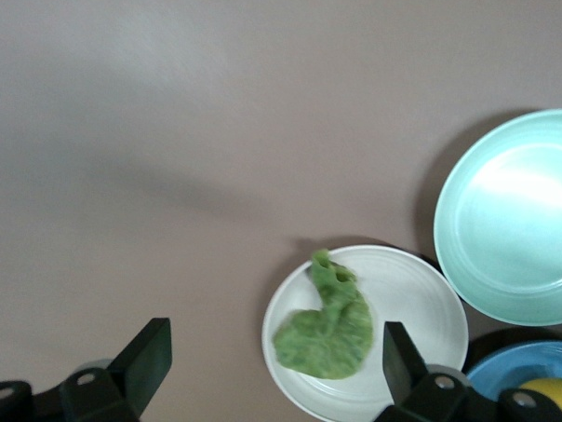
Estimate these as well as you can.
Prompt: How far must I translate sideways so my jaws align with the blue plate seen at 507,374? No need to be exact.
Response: Approximately 0.22 metres to the right.

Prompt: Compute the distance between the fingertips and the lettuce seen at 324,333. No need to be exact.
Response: 0.21 metres in a straight line.

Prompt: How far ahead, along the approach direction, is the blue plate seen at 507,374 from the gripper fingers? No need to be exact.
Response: Around 0.19 metres forward.

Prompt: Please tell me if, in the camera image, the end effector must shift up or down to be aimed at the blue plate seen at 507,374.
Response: Direction: down.

